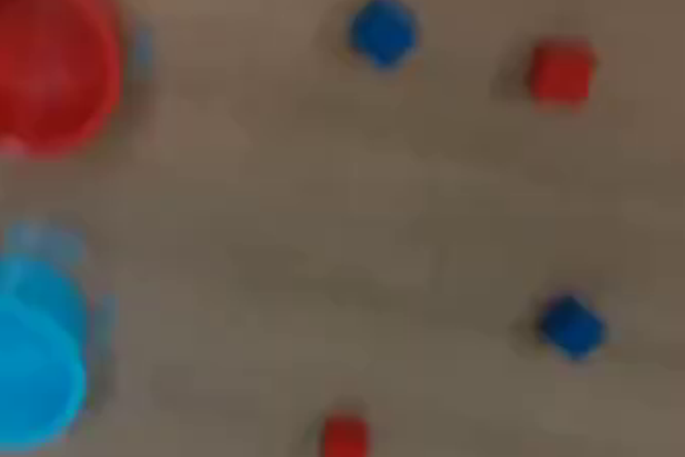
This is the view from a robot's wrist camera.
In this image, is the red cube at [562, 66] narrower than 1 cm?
nope

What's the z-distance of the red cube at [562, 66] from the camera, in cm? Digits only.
63

